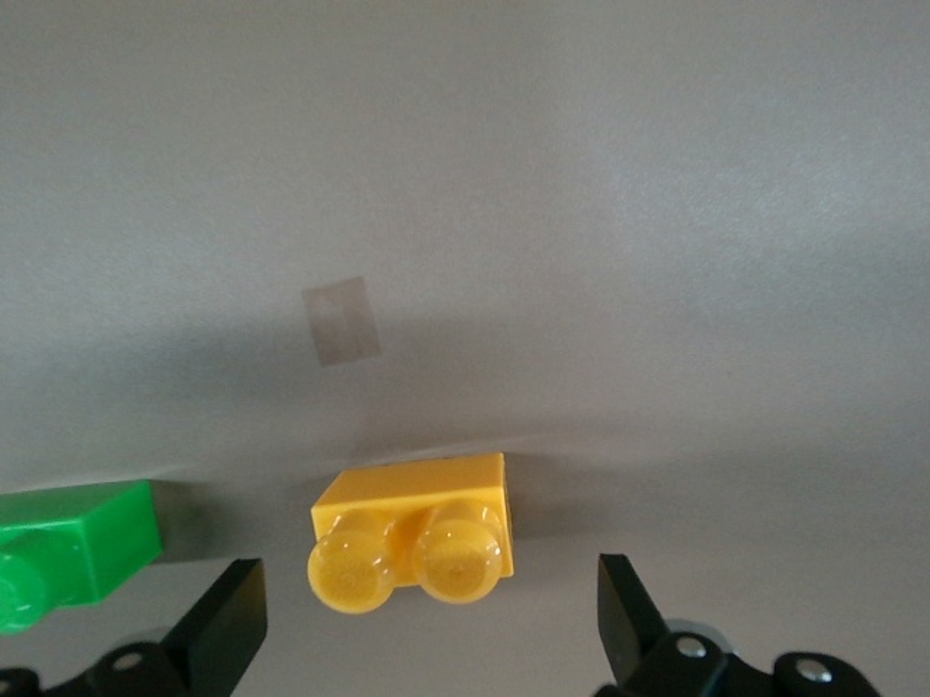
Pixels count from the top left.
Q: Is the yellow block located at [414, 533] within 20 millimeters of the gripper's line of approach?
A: Yes.
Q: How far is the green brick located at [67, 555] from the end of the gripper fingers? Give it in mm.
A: 121 millimeters.
